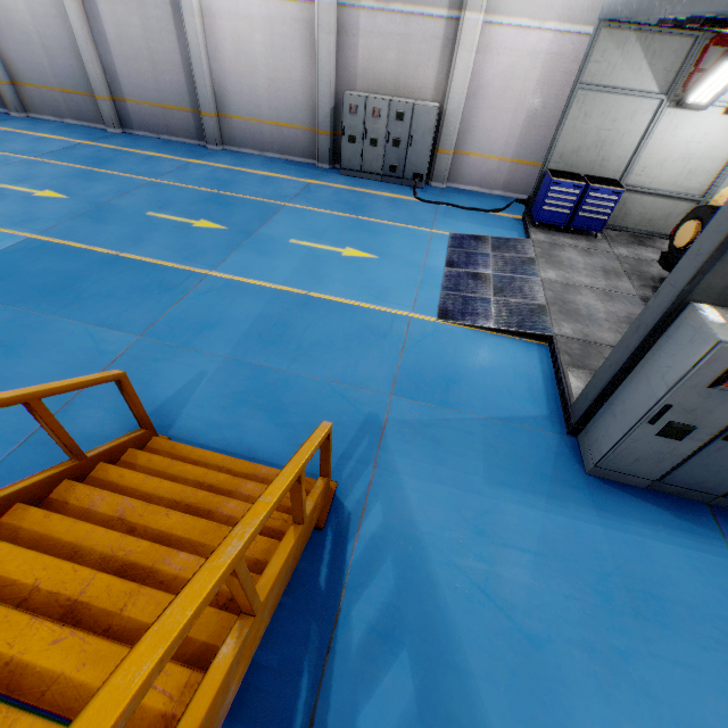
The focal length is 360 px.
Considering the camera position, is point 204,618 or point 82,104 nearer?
point 204,618

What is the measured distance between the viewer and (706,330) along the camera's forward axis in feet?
10.4

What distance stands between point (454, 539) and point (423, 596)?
657mm

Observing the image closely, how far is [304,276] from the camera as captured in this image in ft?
24.0

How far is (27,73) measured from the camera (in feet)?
42.3

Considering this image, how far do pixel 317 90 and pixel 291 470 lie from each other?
1250 centimetres

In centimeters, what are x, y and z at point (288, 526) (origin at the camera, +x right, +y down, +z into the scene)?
(-67, 143, 321)

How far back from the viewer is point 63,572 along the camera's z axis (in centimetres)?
230

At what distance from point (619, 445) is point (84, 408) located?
6.43 m

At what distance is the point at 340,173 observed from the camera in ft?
39.5

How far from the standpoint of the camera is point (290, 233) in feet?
28.4

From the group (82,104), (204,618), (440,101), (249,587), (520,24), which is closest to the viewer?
(249,587)

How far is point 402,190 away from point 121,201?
7787 mm

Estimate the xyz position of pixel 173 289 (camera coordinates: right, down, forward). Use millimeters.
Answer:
(-3474, -1358, 6637)

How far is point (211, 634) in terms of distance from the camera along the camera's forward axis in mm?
2146

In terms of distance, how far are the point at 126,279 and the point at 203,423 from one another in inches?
155

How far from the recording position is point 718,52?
7512 millimetres

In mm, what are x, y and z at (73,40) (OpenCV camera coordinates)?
(-9469, -10544, 11859)

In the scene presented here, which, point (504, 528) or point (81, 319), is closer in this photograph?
point (504, 528)

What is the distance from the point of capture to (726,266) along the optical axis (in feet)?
10.6

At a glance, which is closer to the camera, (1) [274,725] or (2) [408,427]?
(1) [274,725]

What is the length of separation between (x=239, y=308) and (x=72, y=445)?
367cm

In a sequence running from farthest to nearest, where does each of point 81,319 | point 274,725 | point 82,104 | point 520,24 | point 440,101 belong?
point 82,104
point 440,101
point 520,24
point 81,319
point 274,725
